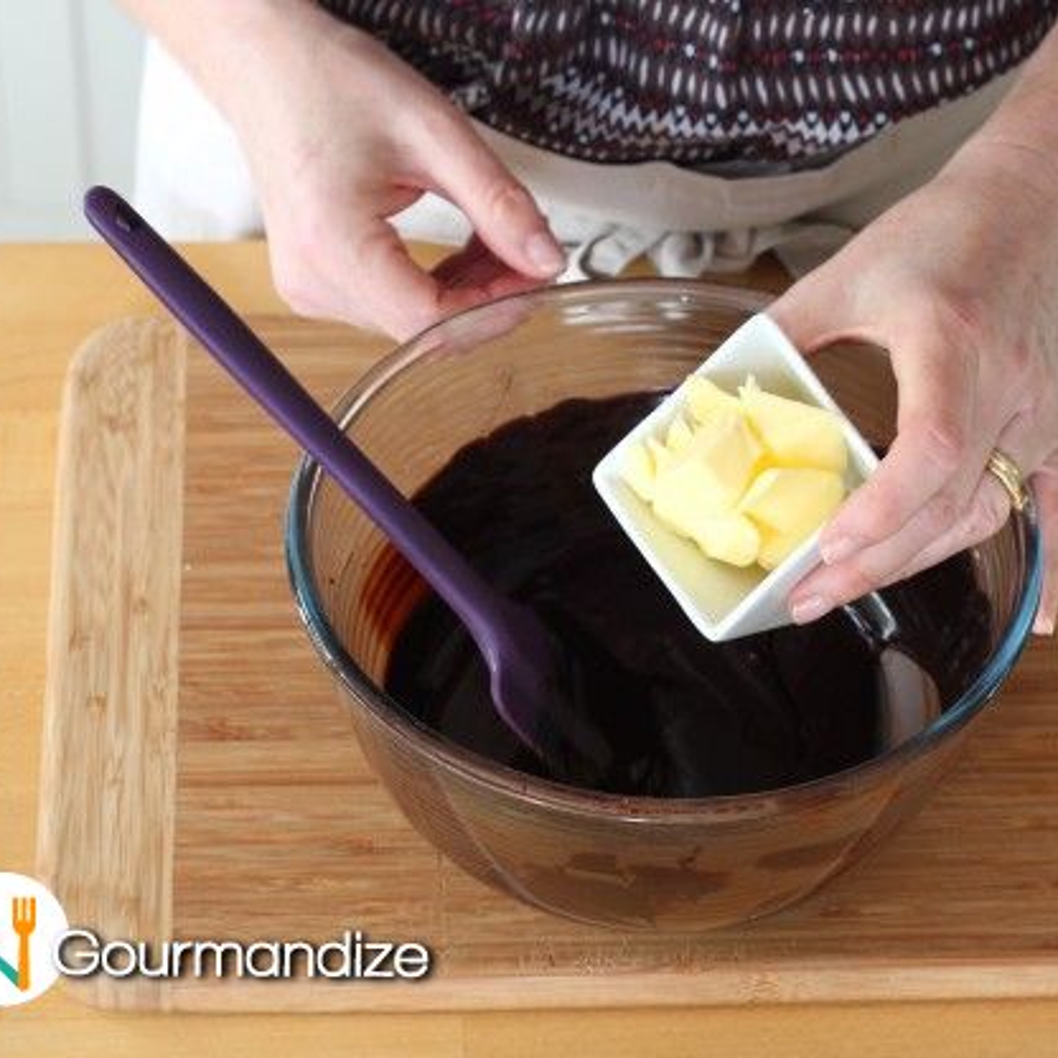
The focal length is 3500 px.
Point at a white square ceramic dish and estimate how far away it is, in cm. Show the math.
Location: (680, 555)
Edges: (698, 626), (769, 319)
Span in the image = √((769 - 698)² + (626 - 319)²) = 315 px
Physical span ≈ 9.5 cm
Depth = focal length × physical span / span in the image = 3500 × 9.5 / 315 = 105.6 cm
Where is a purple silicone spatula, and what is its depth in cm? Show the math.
Location: (375, 494)
Edges: (95, 189), (609, 764)
Span in the image = √((609 - 95)² + (764 - 189)²) = 771 px
Physical span ≈ 23.2 cm
Depth = focal length × physical span / span in the image = 3500 × 23.2 / 771 = 105.3 cm
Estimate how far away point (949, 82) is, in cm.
124.9
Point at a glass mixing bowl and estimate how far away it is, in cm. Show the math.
Location: (555, 815)
Edges: (398, 352), (810, 891)
Span in the image = √((810 - 398)² + (891 - 352)²) = 678 px
Physical span ≈ 20.7 cm
Depth = focal length × physical span / span in the image = 3500 × 20.7 / 678 = 106.9 cm
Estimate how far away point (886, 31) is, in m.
1.220
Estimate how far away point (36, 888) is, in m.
1.103
